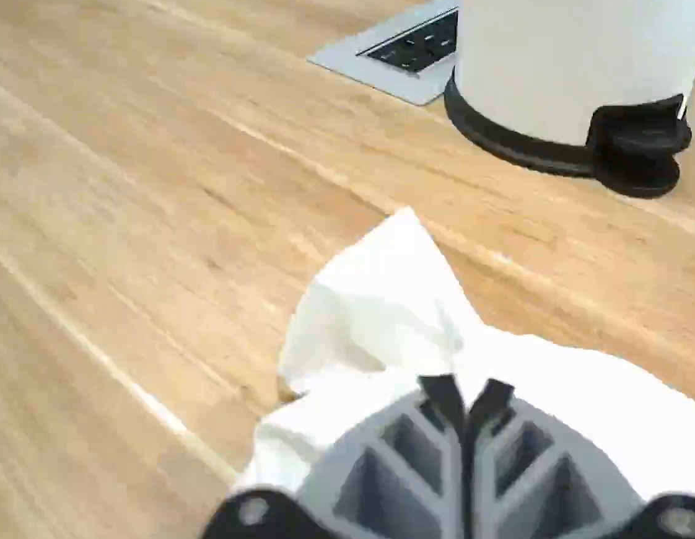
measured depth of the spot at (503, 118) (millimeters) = 374
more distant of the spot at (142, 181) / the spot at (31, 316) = spot at (142, 181)
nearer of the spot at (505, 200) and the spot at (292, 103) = spot at (505, 200)
